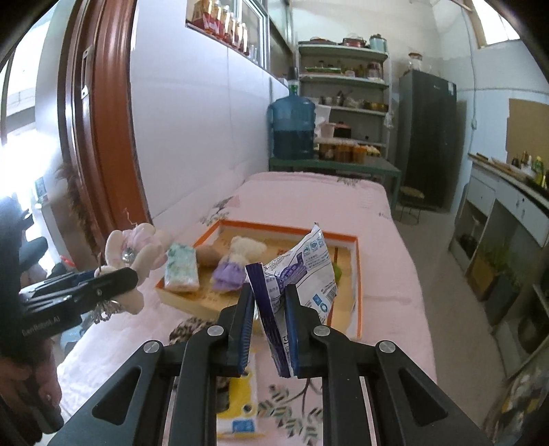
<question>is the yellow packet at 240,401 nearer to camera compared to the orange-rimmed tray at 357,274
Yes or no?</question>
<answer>Yes</answer>
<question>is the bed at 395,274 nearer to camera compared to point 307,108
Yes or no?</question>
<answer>Yes</answer>
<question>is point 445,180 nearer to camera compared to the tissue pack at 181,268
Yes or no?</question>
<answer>No</answer>
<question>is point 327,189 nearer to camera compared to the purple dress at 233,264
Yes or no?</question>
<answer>No</answer>
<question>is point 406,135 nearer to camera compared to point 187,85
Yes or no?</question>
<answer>No</answer>
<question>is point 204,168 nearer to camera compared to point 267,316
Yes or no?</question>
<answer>No</answer>
